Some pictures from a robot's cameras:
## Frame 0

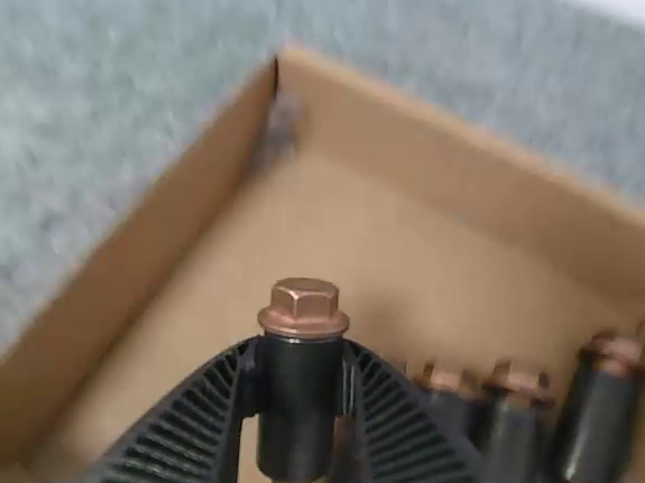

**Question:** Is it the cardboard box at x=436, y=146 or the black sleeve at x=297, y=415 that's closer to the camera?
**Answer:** The black sleeve.

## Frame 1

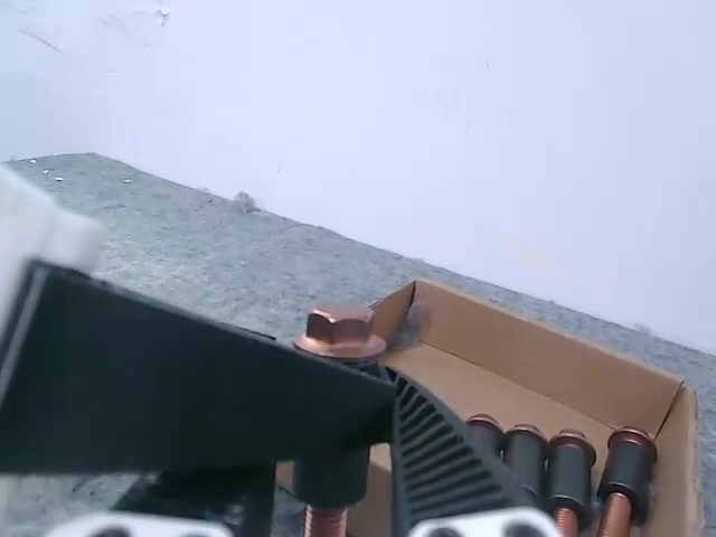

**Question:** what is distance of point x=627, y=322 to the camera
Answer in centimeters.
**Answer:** 39 cm.

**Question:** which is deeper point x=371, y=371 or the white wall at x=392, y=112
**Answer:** The white wall at x=392, y=112.

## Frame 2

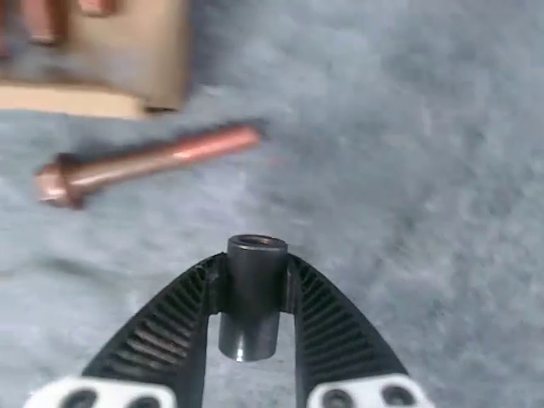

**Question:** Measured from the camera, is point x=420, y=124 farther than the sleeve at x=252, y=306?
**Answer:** Yes.

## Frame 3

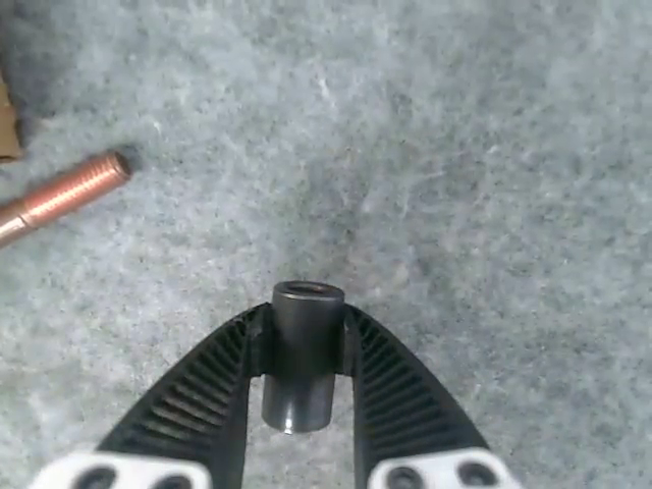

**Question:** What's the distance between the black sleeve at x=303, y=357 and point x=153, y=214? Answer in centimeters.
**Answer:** 6 cm.

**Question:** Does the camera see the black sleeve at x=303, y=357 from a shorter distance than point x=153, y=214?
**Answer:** Yes.

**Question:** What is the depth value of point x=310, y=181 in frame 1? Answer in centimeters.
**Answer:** 49 cm.

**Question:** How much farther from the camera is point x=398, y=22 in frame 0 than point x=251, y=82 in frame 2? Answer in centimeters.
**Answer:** 9 cm.

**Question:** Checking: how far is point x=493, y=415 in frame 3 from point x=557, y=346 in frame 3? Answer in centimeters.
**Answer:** 3 cm.

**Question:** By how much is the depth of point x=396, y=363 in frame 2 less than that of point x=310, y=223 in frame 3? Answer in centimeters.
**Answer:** 5 cm.

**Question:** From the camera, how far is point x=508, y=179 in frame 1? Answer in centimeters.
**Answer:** 40 cm.

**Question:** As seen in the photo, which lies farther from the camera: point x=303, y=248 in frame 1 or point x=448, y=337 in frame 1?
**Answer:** Point x=303, y=248 in frame 1.

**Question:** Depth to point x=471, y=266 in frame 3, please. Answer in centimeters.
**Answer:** 14 cm.

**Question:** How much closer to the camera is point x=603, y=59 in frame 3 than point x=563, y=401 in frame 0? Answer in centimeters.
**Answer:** 3 cm.

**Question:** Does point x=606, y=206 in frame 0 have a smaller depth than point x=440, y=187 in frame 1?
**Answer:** Yes.

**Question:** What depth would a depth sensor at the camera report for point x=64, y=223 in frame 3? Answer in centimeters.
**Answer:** 14 cm.

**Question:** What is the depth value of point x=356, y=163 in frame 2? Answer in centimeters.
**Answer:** 14 cm.

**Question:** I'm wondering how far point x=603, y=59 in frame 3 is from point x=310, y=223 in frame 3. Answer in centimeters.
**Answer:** 9 cm.

